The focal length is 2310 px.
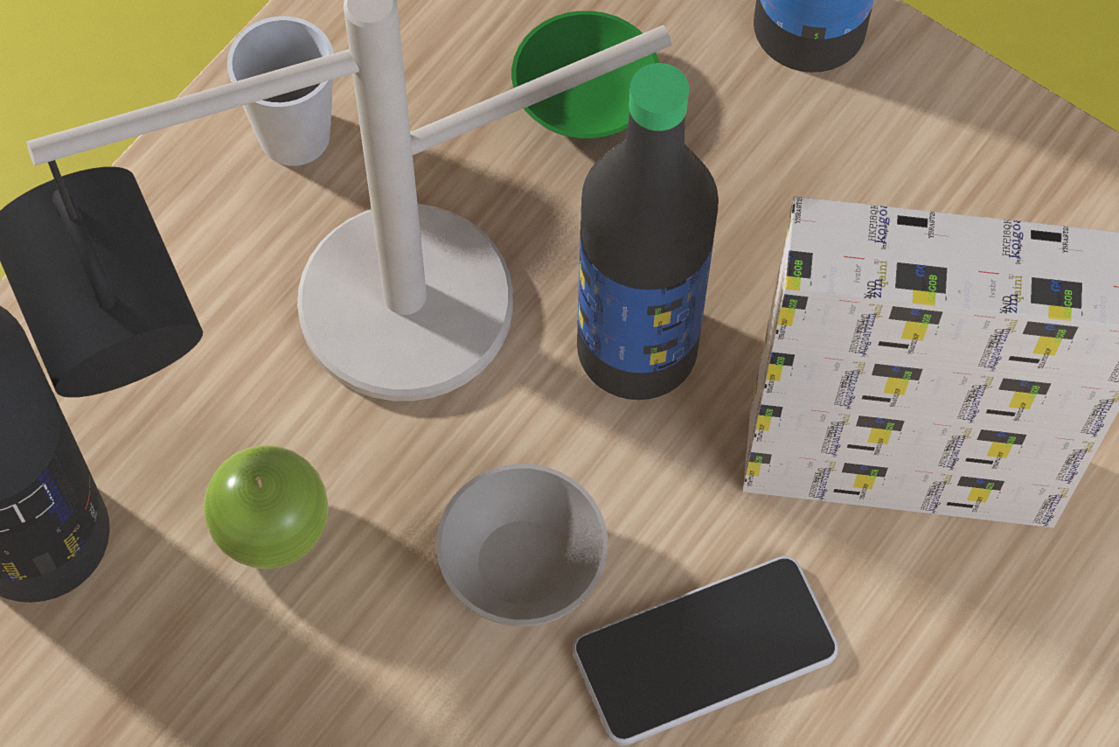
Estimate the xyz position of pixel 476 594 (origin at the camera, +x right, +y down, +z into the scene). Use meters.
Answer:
(-0.049, 0.130, 1.363)

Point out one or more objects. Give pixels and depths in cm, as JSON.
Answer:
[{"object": "bowl", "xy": [522, 544], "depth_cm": 138.4}]

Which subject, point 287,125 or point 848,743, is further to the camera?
point 287,125

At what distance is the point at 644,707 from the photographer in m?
1.338

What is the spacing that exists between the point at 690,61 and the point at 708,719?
17.73 inches

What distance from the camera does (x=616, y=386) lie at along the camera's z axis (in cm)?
141.7

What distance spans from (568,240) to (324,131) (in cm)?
17.1

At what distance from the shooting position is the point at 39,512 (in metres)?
1.267

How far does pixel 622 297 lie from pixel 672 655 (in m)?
0.215

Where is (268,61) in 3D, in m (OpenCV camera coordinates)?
(-0.185, -0.198, 1.469)

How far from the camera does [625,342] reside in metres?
1.358

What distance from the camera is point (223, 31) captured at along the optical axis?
2.323 meters

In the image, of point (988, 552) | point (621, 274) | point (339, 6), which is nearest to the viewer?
point (621, 274)

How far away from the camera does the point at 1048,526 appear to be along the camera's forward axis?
1.393m

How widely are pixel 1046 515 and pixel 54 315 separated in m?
0.591

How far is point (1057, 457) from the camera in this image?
1.302m

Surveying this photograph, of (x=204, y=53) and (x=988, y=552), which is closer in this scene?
(x=988, y=552)

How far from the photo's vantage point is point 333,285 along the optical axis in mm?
1446
